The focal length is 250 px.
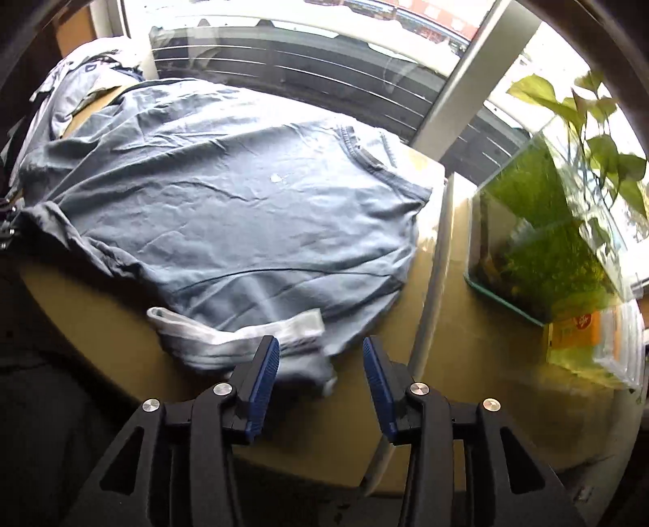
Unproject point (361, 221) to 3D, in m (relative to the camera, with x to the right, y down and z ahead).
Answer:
(0.037, -0.051, 0.225)

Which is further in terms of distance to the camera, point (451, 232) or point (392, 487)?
point (451, 232)

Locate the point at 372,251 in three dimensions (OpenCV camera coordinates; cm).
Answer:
(4.5, -2.2, 21.7)

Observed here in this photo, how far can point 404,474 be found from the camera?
0.526ft

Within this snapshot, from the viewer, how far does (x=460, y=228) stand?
0.816 ft

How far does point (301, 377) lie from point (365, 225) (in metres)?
0.15

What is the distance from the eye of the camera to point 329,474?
0.16 metres

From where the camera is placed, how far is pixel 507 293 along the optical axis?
231 mm

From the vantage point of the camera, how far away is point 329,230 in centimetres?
21.6

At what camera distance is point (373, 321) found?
196 mm

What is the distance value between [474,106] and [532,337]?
35.9 centimetres

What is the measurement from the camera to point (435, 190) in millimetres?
257

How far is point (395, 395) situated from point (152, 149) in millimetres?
316

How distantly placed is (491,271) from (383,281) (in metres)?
0.14

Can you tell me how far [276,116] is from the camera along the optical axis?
0.25m

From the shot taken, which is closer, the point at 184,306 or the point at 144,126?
the point at 184,306
